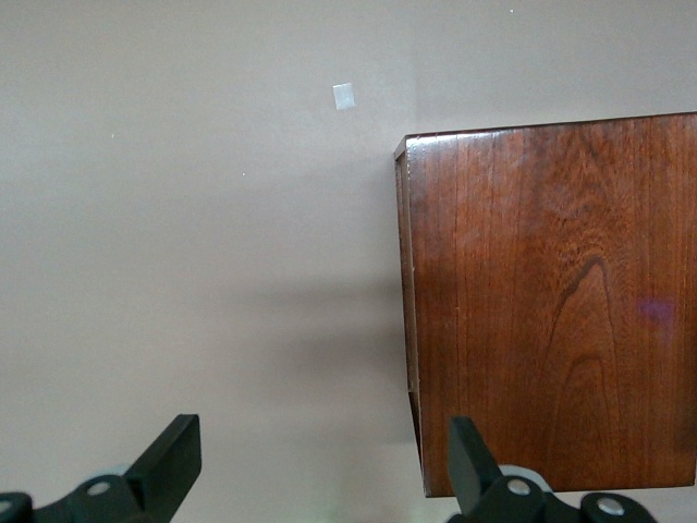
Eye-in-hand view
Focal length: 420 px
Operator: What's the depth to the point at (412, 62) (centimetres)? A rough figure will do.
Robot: 53
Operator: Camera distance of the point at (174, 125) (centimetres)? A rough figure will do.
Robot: 55
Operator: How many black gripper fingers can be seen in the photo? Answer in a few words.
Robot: Two gripper fingers
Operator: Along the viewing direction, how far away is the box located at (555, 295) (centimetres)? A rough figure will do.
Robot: 36
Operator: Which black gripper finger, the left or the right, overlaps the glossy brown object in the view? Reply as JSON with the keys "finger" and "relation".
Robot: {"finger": "right", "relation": "in front of the glossy brown object"}
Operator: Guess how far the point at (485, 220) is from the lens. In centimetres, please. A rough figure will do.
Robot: 35
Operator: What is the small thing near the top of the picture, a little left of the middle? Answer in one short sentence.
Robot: It is a small, pale, four-sided patch that looks like a piece of tape or a sticker.
